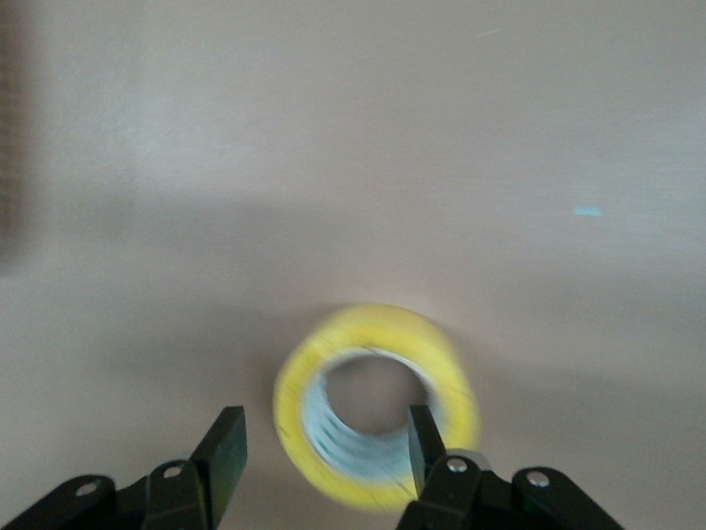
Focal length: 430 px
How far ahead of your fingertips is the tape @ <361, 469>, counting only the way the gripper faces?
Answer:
About 8.3 cm.
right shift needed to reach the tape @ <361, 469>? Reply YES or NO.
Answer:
YES.
